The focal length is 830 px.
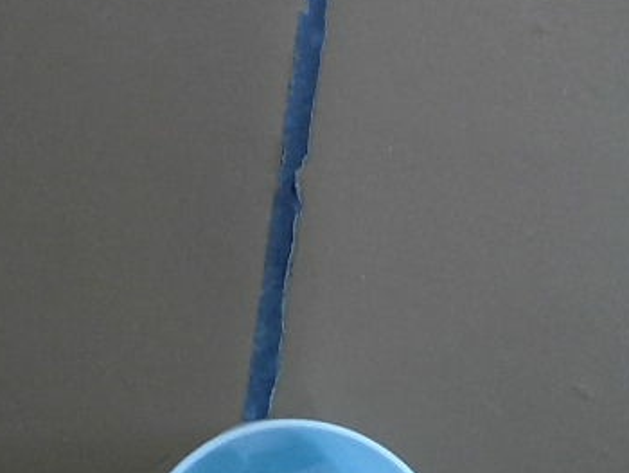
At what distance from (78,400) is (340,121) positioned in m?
0.127

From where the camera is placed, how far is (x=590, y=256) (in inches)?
11.38

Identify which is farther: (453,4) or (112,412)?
(453,4)

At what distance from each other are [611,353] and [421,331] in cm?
6.4

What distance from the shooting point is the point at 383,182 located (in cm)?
28.3

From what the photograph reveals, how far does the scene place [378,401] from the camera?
27.6 centimetres

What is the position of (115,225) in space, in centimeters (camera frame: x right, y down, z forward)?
(-6.6, -0.4, 27.2)

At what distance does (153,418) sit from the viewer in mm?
267

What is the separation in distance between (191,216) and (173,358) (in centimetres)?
4.7

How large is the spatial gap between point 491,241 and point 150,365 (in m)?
0.121

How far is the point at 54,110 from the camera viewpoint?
27.3cm

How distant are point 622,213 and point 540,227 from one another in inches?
1.13

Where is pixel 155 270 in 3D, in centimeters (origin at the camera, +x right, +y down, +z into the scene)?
(-5.3, 1.1, 27.2)

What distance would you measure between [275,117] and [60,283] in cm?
9.1

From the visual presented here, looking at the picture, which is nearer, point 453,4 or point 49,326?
point 49,326

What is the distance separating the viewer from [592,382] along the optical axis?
285mm

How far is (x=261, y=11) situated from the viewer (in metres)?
0.284

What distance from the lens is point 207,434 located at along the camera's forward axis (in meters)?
0.269

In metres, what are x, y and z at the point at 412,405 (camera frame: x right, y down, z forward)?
(0.032, 0.056, 0.277)

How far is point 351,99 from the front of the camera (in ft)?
0.934
